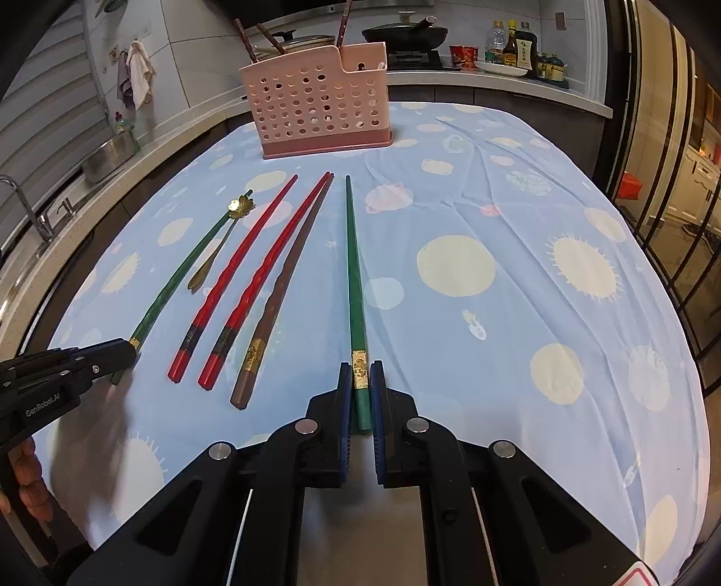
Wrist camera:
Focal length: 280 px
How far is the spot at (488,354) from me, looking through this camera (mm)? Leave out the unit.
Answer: 129
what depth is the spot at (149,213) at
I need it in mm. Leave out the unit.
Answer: 314
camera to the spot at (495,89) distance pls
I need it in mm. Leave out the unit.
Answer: 562
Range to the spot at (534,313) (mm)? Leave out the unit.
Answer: 139
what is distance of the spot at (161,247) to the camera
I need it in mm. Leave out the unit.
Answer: 239
